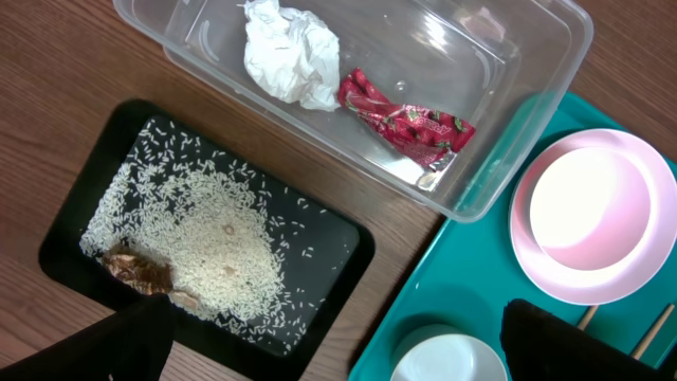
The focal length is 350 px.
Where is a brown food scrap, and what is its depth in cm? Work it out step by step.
Pixel: (146, 275)
Opposite edges: (103, 257), (172, 286)
Size in pixels = sqrt((172 - 103)**2 + (286 - 257)**2) = 75 px
Actual size ~ 7.1 cm
Depth = focal length * actual size / size in pixels = 350 * 7.1 / 75 = 33.1 cm
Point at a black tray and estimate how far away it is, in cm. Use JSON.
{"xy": [328, 275], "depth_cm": 36.5}
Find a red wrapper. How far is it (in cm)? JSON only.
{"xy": [426, 132], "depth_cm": 31.2}
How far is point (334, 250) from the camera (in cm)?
36.2
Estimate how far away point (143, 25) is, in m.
0.24
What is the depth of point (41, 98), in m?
0.33
